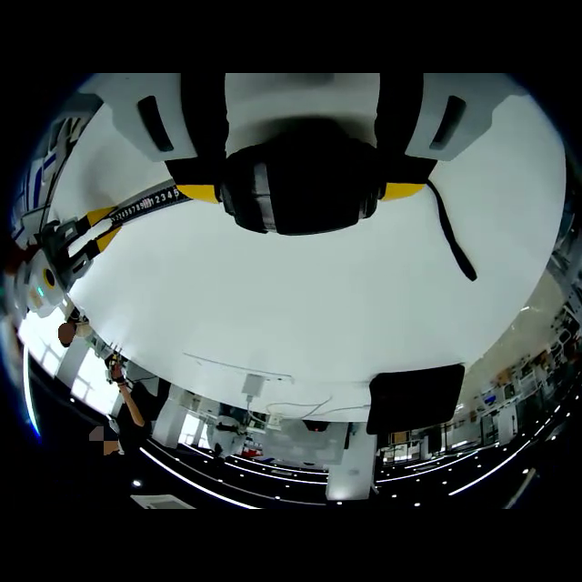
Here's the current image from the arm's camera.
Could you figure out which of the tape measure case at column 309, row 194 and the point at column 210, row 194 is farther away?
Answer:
The point at column 210, row 194
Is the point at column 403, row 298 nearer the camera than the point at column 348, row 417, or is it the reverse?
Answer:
The point at column 403, row 298
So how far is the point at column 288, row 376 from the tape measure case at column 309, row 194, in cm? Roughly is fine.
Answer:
41 centimeters
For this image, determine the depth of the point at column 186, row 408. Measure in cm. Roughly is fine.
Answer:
405 centimeters
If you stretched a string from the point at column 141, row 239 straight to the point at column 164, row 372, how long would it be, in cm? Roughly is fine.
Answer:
93 centimeters
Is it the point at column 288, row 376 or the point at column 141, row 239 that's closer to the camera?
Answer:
The point at column 141, row 239
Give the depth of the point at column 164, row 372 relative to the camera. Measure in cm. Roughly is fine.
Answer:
79 centimeters
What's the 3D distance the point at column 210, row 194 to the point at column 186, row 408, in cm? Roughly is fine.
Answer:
619 centimeters
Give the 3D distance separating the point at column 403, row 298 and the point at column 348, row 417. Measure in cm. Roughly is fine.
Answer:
76 centimeters
